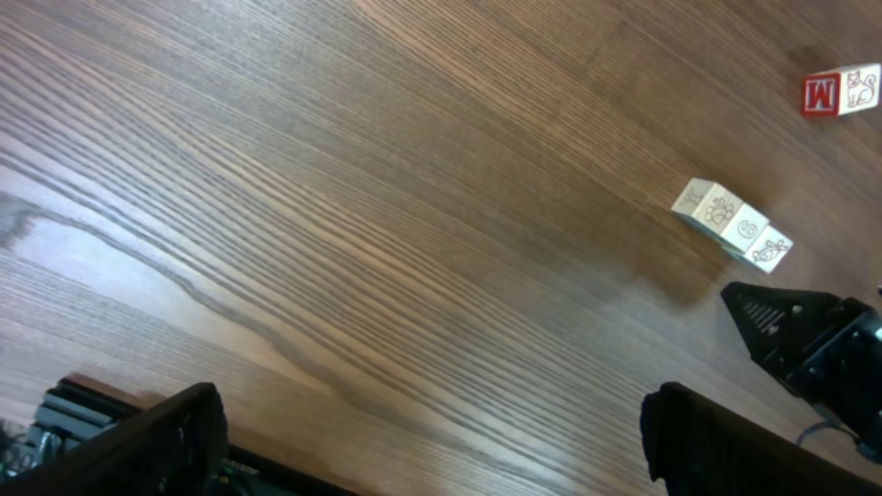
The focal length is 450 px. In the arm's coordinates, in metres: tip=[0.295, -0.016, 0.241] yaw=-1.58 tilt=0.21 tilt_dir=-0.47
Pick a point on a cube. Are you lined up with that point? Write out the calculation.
Cube: pixel (841, 90)
Where the gripper would land: (408, 206)
Gap right in the image ≈ 0.308 m
Gap up in the image ≈ 0.087 m
Image right, in the arm's axes = (cos(yaw), sin(yaw)) = (cos(-1.58), sin(-1.58)) = (-0.009, -1.000)
Image up, in the arm's axes = (-sin(yaw), cos(yaw)) = (1.000, -0.009)
Move = gap right × image right + gap up × image up = 0.308 × (-0.009, -1.000) + 0.087 × (1.000, -0.009) = (0.084, -0.309) m
Goal = tip + move = (0.295, -0.016) + (0.084, -0.309) = (0.379, -0.325) m
Length of the move = √(0.084² + (-0.309)²) = 0.320 m
Lined up (within 0.02 m)? 0.320 ≥ 0.02, so no
